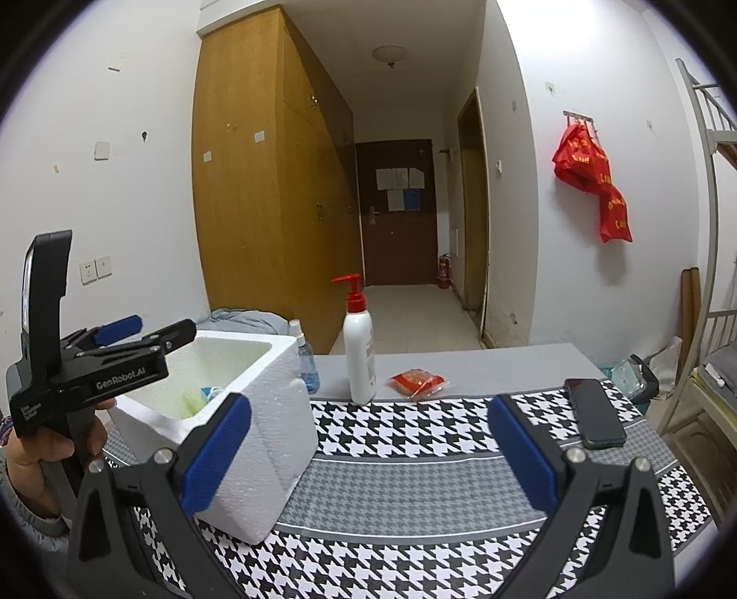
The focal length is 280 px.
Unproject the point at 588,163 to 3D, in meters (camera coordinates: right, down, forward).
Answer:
(0.990, -0.675, 0.843)

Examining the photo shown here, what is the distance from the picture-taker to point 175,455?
0.211 feet

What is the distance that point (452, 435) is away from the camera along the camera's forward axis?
0.349 meters

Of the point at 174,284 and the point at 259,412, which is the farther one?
the point at 174,284

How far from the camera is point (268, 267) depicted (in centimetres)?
146.9

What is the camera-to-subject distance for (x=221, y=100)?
1137mm

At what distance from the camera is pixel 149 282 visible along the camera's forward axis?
3.536ft

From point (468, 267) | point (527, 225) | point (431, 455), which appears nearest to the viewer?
point (431, 455)

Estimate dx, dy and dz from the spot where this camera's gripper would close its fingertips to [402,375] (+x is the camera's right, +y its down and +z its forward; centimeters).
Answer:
(5.6, 6.8, 34.1)

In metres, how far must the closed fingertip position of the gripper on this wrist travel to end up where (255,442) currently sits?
0.153

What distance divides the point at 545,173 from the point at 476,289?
1.797m

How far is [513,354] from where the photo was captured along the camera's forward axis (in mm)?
531

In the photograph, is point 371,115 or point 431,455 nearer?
point 431,455

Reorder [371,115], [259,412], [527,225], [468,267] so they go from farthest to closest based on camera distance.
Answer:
[371,115]
[468,267]
[527,225]
[259,412]

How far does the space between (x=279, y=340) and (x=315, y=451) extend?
0.159 m

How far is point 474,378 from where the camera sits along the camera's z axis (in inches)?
18.59

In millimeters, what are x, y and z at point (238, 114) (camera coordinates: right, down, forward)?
(-733, -1121, 1170)

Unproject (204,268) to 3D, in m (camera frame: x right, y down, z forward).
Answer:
(-1.017, -0.278, 1.522)

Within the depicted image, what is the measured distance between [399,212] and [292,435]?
148.22 inches

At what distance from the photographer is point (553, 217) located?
1.082m

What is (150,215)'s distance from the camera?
3.423 ft

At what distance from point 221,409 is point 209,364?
285 mm

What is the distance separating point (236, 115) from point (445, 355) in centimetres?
162.9

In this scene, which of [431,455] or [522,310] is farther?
[522,310]

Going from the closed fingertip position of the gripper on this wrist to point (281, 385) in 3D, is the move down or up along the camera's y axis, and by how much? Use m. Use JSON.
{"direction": "down", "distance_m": 0.035}

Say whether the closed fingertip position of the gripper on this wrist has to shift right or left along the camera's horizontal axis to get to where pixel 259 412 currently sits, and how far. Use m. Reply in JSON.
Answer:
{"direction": "left", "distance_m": 0.098}

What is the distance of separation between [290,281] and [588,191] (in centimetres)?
165.4
